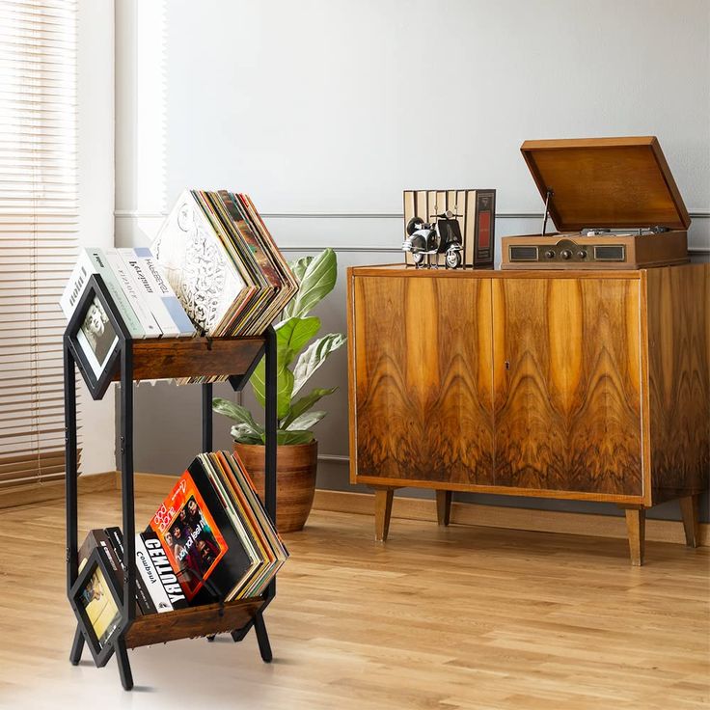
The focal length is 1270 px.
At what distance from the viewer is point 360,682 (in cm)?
283

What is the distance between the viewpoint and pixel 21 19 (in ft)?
16.8

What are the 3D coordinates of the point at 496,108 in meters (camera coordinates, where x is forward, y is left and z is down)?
(4.59, -0.51, -0.89)

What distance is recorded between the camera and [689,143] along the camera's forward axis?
13.9 feet

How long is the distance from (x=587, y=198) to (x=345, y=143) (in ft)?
3.59

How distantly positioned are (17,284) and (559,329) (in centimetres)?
234

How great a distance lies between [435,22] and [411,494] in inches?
69.5

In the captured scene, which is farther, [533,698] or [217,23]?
[217,23]

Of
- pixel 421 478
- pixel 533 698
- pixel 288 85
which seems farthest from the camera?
pixel 288 85

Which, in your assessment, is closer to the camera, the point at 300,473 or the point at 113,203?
the point at 300,473

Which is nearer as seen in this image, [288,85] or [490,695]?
[490,695]

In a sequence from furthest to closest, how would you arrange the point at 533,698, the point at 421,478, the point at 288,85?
the point at 288,85
the point at 421,478
the point at 533,698

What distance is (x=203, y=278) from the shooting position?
2.88m

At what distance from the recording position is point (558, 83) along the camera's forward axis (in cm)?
447

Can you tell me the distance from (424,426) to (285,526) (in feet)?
2.29

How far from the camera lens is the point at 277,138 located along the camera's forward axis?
200 inches

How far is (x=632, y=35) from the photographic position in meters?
4.32

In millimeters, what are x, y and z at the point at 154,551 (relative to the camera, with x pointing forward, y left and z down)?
(2971, 468, 459)

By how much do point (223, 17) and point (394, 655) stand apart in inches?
121

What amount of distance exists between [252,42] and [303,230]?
0.80 metres

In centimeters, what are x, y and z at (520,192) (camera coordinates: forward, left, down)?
(457, -60, -59)

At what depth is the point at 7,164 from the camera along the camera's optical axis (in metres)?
5.12

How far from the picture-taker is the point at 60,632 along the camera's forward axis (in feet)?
10.7
